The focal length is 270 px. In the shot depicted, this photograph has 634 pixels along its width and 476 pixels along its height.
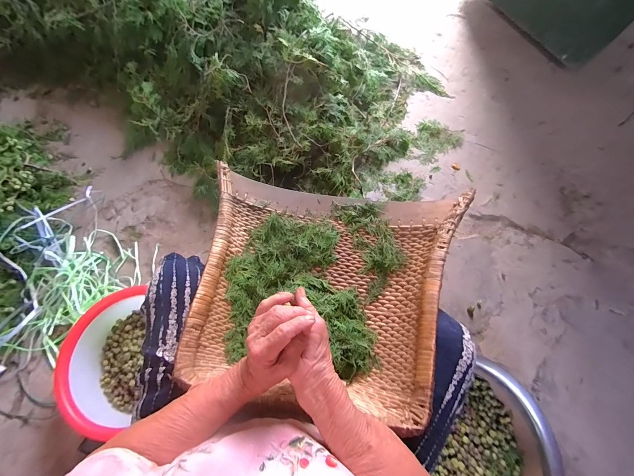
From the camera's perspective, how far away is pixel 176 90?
1039 millimetres

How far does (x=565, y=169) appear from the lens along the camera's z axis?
1063mm

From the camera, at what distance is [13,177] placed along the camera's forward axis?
887mm

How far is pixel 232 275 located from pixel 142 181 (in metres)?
0.752

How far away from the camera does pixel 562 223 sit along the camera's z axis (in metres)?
0.986

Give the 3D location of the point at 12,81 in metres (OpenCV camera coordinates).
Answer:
(-1.255, -0.645, 1.113)

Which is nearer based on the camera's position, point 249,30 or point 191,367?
point 191,367

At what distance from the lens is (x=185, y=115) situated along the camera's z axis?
0.995m

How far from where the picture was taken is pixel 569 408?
78.4 centimetres

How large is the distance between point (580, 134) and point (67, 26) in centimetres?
204.1

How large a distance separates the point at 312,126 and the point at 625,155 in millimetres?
1245

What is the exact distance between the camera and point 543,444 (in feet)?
2.083

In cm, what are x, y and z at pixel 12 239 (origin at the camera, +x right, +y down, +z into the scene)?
(-96.5, 0.5, 85.5)

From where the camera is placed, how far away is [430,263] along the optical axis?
0.476 meters

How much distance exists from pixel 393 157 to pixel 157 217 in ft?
2.999

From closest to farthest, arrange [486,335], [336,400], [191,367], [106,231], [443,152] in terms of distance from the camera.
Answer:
[336,400] → [191,367] → [486,335] → [106,231] → [443,152]

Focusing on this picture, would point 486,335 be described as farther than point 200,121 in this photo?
No

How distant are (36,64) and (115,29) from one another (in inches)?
19.23

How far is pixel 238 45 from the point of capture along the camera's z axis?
3.178 ft

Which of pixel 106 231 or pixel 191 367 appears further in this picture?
pixel 106 231

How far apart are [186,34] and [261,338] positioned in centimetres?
112.5

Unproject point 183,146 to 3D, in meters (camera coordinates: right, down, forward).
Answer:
(-0.507, -0.348, 1.023)

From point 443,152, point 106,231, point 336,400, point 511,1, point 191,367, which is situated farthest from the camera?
point 511,1
